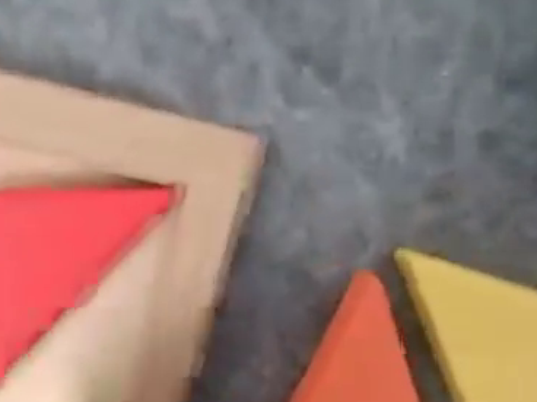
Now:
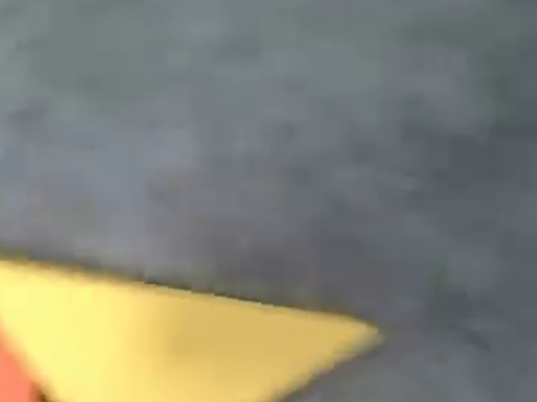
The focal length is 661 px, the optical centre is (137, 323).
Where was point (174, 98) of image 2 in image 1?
out of view
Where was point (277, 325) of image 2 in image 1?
out of view
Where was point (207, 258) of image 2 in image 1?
out of view
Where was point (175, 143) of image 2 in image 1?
out of view
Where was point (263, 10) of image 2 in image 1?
out of view
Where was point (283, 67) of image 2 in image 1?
out of view
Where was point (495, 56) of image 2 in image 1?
out of view
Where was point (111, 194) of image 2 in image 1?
out of view
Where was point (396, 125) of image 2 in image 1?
out of view
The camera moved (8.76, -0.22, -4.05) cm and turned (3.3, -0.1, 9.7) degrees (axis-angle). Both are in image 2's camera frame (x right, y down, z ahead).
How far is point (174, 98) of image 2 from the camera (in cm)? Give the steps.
Same point in image 1: out of view, so can't triangulate
Depth: about 14.8 cm
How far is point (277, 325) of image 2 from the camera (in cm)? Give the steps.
Same point in image 1: out of view, so can't triangulate
Depth: about 15.9 cm
